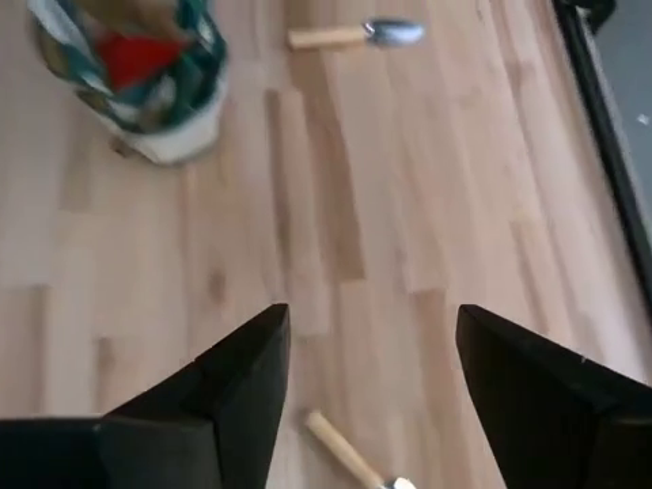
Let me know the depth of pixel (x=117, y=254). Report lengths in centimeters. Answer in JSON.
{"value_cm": 44.3}

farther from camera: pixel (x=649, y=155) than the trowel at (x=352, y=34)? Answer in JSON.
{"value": true}

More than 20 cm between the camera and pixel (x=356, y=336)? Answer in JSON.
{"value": true}

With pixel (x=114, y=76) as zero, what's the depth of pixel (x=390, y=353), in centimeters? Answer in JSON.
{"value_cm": 8.8}

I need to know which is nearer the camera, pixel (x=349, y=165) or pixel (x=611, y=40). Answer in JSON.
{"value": "pixel (x=349, y=165)"}

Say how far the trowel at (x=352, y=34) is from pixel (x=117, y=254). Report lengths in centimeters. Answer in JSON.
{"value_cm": 37.2}

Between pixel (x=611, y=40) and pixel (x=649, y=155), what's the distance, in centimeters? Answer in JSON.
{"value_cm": 50.4}

